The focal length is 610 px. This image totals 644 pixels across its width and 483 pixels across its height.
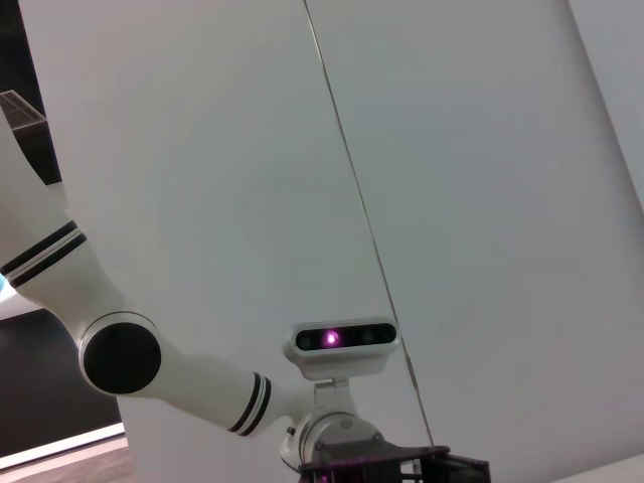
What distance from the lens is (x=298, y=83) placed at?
34.30 inches

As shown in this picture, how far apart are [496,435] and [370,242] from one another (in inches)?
12.03

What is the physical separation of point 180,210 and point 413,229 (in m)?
0.32

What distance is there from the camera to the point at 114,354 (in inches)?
18.63

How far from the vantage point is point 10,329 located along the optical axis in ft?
12.86

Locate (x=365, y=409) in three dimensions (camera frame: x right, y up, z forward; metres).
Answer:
(0.049, -0.220, 0.812)

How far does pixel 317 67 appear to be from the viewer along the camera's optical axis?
874mm

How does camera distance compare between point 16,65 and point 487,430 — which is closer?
point 487,430

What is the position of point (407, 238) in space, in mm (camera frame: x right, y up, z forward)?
(108, 6, 843)

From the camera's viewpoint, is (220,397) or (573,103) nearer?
(220,397)

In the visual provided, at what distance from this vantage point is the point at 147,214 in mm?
839

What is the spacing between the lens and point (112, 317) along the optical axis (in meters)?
0.48

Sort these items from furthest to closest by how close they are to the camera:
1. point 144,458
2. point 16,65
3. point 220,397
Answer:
point 16,65 > point 144,458 > point 220,397

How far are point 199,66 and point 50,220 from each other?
1.526ft

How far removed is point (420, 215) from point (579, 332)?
263 millimetres

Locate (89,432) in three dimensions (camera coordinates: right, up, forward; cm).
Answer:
(-150.4, -118.3, 385.7)

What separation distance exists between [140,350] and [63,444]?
152.17 inches

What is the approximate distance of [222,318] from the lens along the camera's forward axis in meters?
0.83

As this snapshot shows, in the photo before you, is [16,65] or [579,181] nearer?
[579,181]

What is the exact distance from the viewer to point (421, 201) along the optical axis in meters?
0.85

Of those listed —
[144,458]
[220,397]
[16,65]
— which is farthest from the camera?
[16,65]

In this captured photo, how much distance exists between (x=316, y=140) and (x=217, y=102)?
0.15 m

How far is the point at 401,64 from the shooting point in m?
0.87
